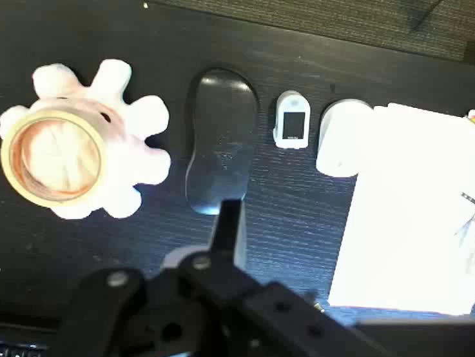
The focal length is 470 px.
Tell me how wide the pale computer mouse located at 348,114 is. It's about 5.4 centimetres across.
